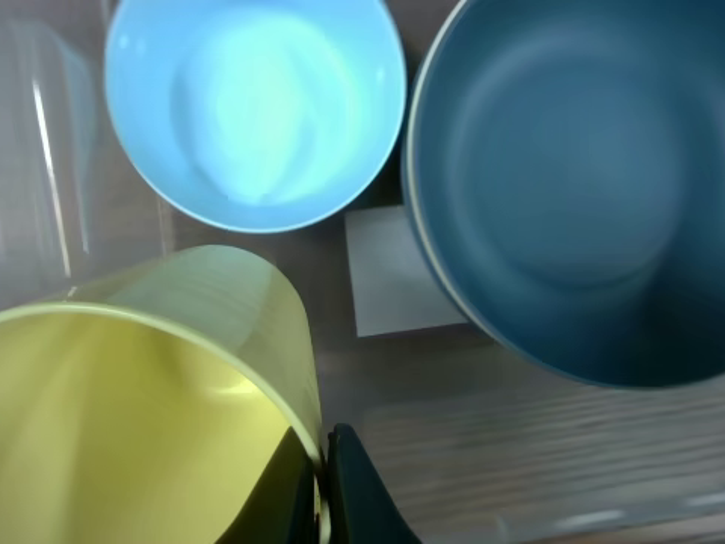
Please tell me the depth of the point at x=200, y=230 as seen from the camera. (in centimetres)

25.8

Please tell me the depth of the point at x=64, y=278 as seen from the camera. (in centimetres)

24.8

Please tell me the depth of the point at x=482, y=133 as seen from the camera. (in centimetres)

25.3

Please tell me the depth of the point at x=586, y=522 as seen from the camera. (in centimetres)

31.9

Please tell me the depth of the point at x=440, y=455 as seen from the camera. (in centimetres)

29.6

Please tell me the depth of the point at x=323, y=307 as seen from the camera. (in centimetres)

27.4

